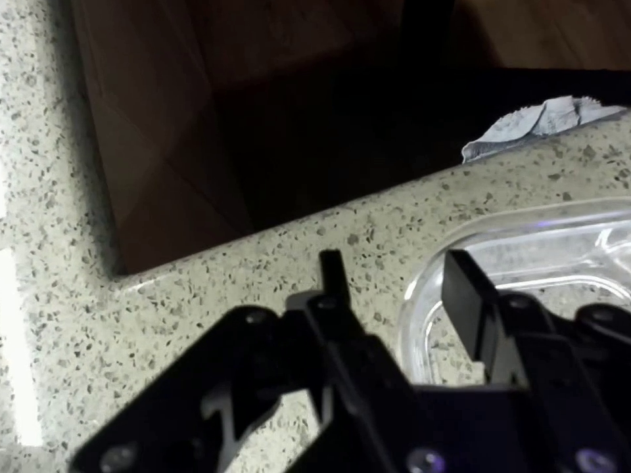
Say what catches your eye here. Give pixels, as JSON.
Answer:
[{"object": "clear plastic container", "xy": [576, 269]}]

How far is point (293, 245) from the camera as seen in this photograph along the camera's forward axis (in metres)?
0.239

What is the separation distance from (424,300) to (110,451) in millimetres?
171

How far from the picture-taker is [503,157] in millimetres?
240

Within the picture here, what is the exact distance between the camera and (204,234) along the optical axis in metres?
0.582

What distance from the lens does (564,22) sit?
1206 mm

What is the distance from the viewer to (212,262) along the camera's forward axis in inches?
9.46

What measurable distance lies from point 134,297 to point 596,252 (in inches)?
8.74

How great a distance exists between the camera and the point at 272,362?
0.116 metres

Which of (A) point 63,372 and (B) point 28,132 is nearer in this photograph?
(A) point 63,372

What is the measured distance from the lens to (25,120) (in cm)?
27.0

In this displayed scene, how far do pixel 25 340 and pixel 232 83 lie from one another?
1.039 meters

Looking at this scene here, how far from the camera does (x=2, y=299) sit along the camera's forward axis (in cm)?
24.6

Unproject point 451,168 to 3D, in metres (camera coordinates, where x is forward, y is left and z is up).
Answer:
(0.245, -0.069, 0.034)

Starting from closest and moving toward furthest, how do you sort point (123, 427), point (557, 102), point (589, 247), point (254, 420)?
1. point (123, 427)
2. point (254, 420)
3. point (589, 247)
4. point (557, 102)

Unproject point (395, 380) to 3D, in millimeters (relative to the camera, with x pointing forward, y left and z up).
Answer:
(91, -15, -27)

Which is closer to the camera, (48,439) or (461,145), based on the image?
(48,439)

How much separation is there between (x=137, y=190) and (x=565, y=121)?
319mm
